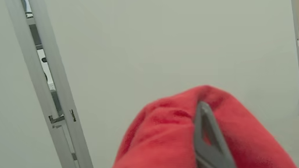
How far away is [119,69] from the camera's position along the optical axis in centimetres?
85.7

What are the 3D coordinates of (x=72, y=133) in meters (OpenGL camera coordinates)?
(-0.214, -0.139, -0.823)

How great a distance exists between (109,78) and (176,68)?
22.3 cm

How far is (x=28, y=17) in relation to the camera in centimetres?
75.9

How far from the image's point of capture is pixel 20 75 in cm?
75.9

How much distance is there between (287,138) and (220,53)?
47.7cm

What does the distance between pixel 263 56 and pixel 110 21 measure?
2.005 feet

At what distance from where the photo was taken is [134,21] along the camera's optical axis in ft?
2.832

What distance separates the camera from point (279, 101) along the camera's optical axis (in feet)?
3.742

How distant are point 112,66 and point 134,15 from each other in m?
0.168

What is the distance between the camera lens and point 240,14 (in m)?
1.020

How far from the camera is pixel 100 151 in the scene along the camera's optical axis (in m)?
0.855

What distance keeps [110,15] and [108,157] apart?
0.420 m

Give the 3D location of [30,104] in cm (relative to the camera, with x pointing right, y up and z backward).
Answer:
(-30.5, -5.2, -77.3)

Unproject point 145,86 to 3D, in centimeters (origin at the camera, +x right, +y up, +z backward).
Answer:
(-1.1, -1.0, -89.5)

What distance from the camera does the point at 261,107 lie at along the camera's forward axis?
1.099 metres

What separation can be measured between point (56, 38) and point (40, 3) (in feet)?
0.313

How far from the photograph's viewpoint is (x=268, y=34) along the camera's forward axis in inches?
42.59
